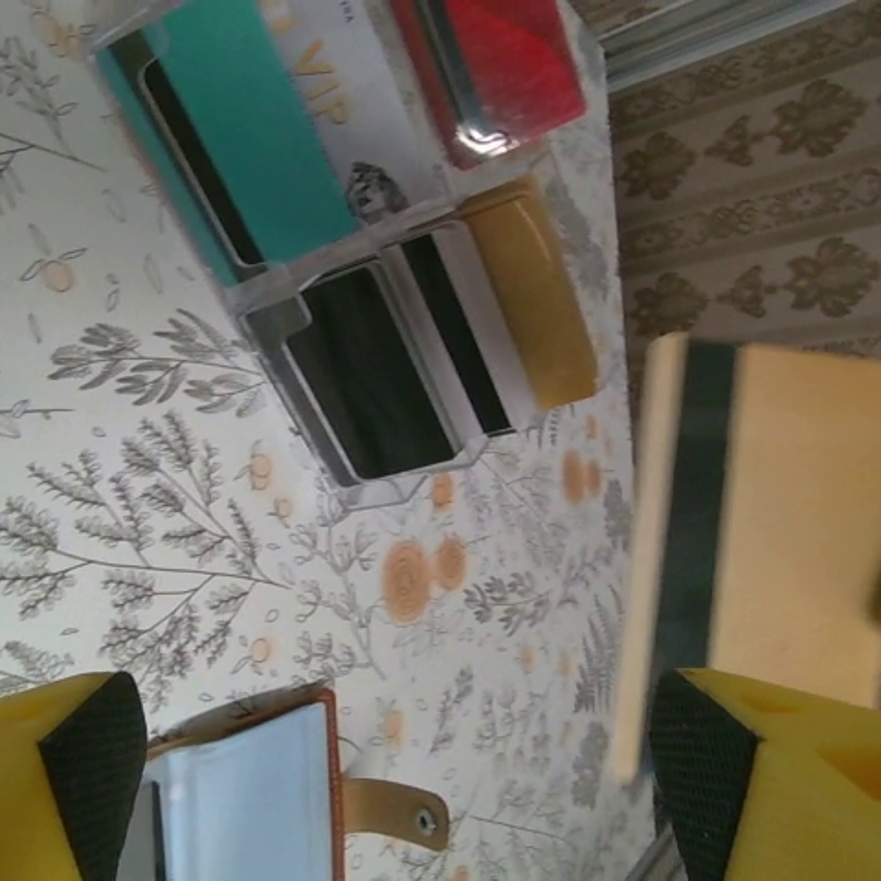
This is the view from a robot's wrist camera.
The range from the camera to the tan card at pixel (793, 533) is 0.138 metres.
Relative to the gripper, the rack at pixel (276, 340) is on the left.
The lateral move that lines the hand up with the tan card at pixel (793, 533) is 0.077 metres right.
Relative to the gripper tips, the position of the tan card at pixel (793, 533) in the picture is higher.
